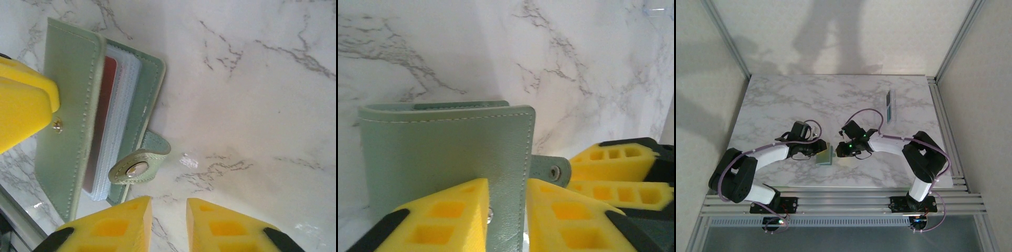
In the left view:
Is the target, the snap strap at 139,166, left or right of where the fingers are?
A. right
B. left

B.

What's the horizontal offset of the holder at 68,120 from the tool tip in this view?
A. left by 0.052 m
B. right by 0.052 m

A.

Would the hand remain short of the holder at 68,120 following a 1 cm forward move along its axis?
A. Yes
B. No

A.

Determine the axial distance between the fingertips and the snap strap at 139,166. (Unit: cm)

1.6 cm

